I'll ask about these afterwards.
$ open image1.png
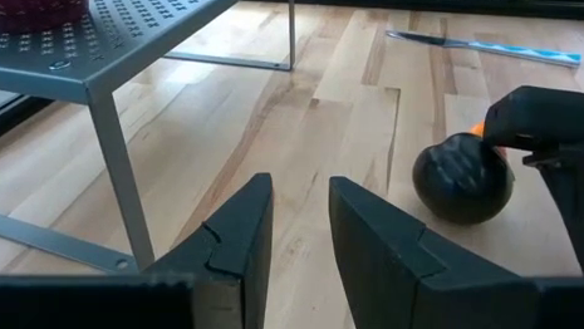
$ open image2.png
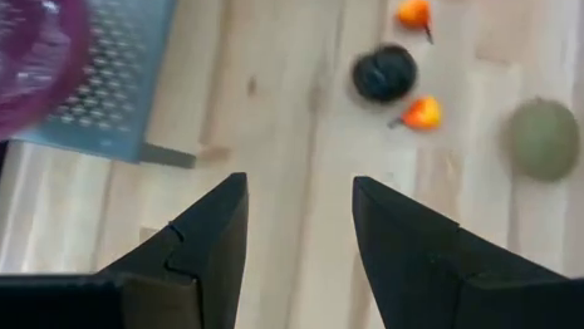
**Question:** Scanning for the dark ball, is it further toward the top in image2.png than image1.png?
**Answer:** yes

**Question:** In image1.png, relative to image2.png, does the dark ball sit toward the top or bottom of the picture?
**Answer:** bottom

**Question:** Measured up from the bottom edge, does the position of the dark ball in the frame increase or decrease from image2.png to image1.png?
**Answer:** decrease

